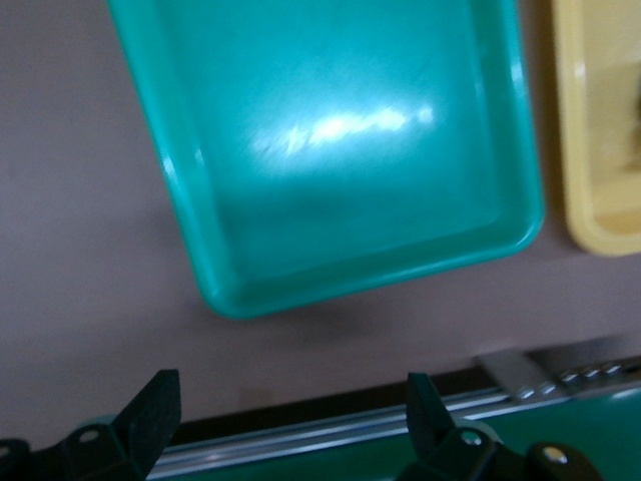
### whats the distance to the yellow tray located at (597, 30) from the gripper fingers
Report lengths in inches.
12.2in

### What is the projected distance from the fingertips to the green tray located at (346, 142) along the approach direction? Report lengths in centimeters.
13.8cm

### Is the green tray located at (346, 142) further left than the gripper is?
no

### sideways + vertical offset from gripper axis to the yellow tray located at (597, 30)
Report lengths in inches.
8.1in to the right, then 7.7in up

